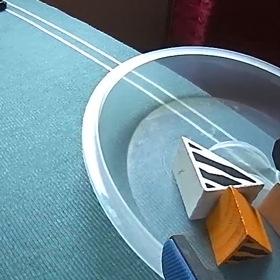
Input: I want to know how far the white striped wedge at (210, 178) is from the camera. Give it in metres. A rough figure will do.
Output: ~0.18 m.
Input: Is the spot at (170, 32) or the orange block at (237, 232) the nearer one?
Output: The orange block at (237, 232).
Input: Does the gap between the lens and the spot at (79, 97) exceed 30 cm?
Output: No.
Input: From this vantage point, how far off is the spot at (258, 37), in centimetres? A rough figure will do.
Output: ~54 cm.
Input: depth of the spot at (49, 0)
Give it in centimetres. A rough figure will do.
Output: ~68 cm.
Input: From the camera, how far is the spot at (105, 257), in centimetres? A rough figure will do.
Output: ~16 cm.
